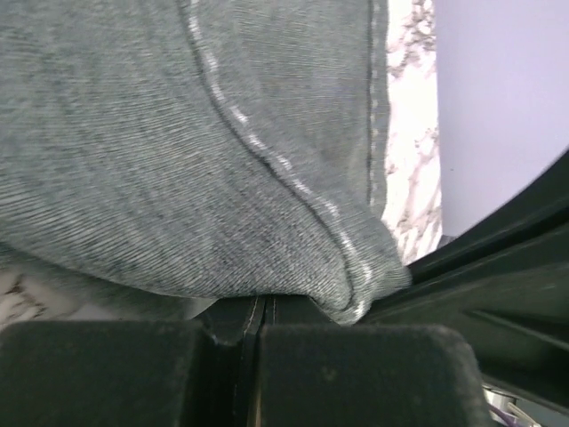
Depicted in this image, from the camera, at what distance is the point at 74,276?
0.111 metres

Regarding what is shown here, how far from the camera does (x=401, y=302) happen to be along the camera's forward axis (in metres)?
0.113

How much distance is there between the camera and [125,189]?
103mm

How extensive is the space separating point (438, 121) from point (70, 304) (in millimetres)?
460

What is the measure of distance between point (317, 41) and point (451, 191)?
1.251ft

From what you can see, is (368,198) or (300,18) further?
(368,198)

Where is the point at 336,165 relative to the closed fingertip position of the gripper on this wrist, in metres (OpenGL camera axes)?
(0.040, 0.054, -0.084)

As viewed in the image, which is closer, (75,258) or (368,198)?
(75,258)

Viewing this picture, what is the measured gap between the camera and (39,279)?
0.341 ft

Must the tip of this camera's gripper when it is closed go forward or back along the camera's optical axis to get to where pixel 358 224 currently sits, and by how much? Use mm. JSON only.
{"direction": "back", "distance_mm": 36}

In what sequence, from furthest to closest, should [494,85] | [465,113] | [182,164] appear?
1. [465,113]
2. [494,85]
3. [182,164]

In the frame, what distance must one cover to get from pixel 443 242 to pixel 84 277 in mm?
530

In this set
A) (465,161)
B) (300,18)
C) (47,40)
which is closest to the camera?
(47,40)

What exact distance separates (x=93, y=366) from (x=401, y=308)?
0.098 meters

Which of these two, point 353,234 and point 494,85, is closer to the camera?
point 353,234

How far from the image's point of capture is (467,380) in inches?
1.19

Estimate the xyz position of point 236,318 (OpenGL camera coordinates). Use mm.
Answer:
(-12, -23, -81)

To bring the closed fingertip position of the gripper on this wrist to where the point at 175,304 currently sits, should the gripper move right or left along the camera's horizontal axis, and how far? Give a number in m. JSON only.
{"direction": "left", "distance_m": 0.037}

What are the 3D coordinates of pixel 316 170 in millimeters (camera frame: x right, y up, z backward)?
(10, 17, -123)

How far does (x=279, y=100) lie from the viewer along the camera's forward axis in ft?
0.585

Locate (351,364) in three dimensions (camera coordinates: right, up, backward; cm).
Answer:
(0.6, -1.3, -3.1)

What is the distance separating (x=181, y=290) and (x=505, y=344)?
108mm

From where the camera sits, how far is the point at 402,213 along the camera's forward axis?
366 mm

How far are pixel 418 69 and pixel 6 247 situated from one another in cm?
36.6

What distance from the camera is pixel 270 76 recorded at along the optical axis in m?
0.170

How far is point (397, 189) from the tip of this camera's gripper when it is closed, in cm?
23.4

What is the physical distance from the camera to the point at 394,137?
322mm
